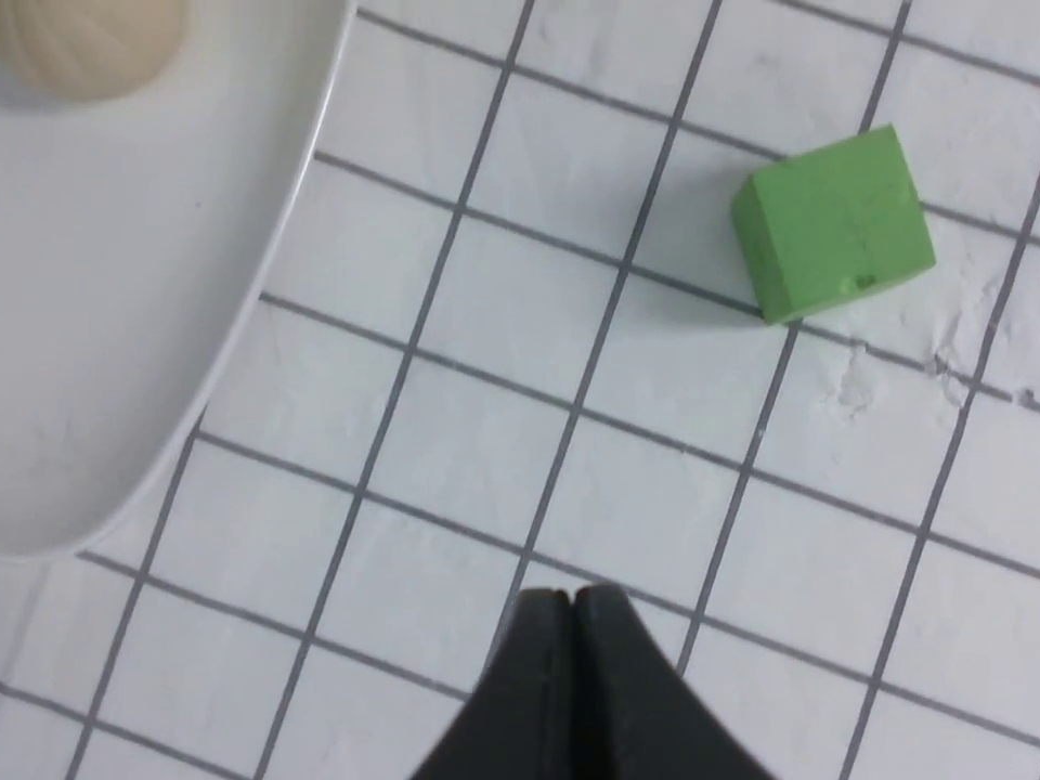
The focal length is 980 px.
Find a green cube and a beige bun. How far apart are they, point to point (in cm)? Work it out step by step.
Green cube: pixel (831, 222), depth ≈ 22.2 cm
Beige bun: pixel (83, 42), depth ≈ 24.2 cm
Offset in the image plane ≈ 18.3 cm
Depth offset = 24.2 - 22.2 = 2.0 cm
Total distance = sqrt(offset in the image plane^2 + depth offset^2) = sqrt(18.3^2 + 2.0^2) = 18.4 cm
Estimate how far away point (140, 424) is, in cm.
26.0
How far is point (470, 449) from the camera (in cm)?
25.9
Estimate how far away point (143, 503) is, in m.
0.261
